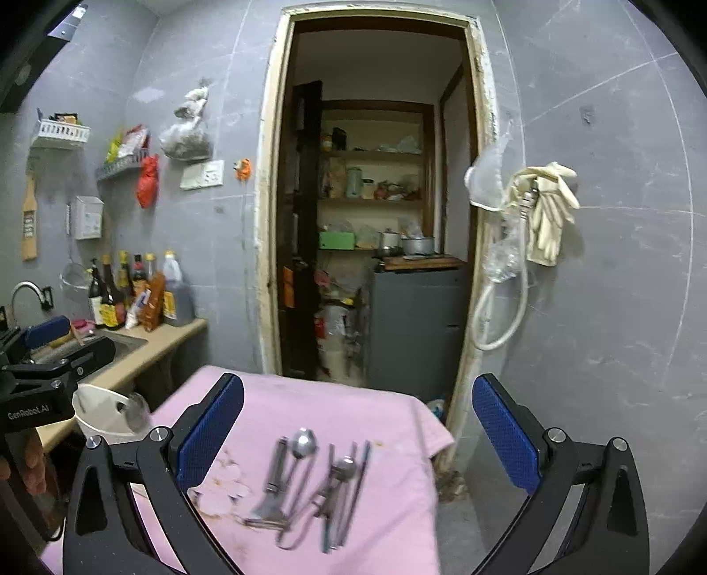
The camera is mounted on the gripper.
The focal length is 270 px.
**Question:** Tell me the distance from the viewpoint to the pink cloth-covered table @ (389,425). Reply in plain English.
**Answer:** The pink cloth-covered table @ (389,425) sits 42.9 centimetres from the camera.

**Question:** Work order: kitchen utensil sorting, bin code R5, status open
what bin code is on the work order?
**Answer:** The bin code is R5.

**Question:** How much distance separates the camera from pixel (309,474)? Reply in plain English.
**Answer:** Pixel (309,474) sits 31.7 centimetres from the camera.

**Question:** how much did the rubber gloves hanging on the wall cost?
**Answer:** Can't tell from the photo.

**Question:** What depth would a depth sensor at the camera report for the spoon @ (304,442)? Reply in plain English.
**Answer:** From the viewpoint of this photo, the spoon @ (304,442) is 35.7 centimetres away.

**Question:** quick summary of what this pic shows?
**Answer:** A gripper's view of a grey-tiled kitchen, with metal utensils on a pink-covered table in front of a doorway and bottles on a counter to the left.

